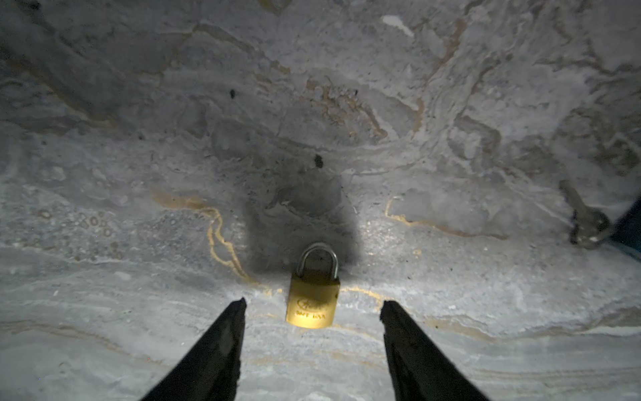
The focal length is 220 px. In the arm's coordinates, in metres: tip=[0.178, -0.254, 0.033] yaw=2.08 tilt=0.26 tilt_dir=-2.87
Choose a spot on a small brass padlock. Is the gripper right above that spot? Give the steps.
Small brass padlock: pixel (312, 304)
Where the gripper would land: (311, 294)
Error right in the image ≈ 0.002 m
Error up in the image ≈ -0.005 m
Image right, in the arm's axes = (cos(yaw), sin(yaw)) = (cos(2.08), sin(2.08)) = (-0.487, 0.873)
Image up, in the arm's axes = (-sin(yaw), cos(yaw)) = (-0.873, -0.487)
Move = error right · image right + error up · image up = 0.002 · (-0.487, 0.873) + (-0.005) · (-0.873, -0.487) = (0.003, 0.004) m
Target = tip + move = (0.178, -0.254) + (0.003, 0.004) = (0.181, -0.250) m
Length of the move = √(0.003² + 0.004²) = 0.005 m
Lined up (within 0.02 m)? 0.005 < 0.02, so yes
